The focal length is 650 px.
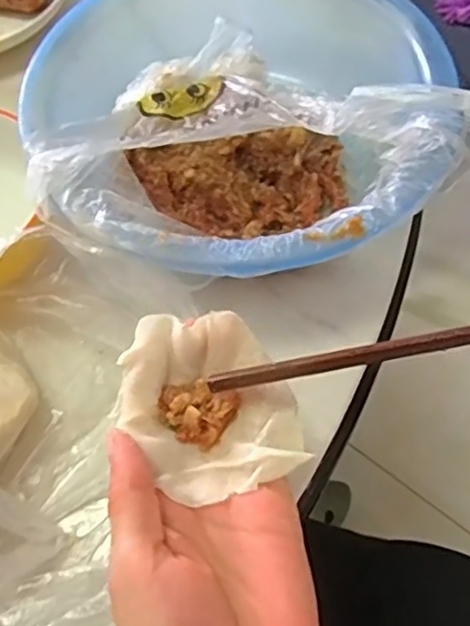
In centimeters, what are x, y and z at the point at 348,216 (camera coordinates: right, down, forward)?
(5.7, -4.9, 32.9)

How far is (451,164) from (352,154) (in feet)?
0.316

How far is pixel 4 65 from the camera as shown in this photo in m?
0.505

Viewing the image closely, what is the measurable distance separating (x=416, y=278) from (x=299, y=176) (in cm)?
93.9

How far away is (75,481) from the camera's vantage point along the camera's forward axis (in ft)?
1.133

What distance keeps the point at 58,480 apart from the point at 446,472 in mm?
896

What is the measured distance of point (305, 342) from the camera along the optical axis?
385mm

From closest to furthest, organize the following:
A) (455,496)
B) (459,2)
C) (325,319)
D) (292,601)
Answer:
(292,601)
(325,319)
(459,2)
(455,496)

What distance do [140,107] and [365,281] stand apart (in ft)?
0.576

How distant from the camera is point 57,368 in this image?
378 mm

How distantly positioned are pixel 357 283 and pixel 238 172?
0.100m

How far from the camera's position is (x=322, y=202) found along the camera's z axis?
1.385 ft

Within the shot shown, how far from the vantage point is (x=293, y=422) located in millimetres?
274

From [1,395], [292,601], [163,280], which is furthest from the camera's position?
[163,280]

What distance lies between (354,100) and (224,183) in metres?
0.094

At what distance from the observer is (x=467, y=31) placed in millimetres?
950

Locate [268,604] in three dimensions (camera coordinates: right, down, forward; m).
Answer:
(0.012, 0.103, 0.235)

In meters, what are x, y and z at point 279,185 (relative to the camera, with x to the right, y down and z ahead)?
(0.028, -0.082, 0.416)

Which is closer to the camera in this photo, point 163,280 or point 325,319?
point 163,280

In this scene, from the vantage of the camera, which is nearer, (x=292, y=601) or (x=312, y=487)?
(x=292, y=601)

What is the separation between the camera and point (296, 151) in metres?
0.403

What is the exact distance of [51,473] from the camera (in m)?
0.347

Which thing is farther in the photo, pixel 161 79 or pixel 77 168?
pixel 161 79
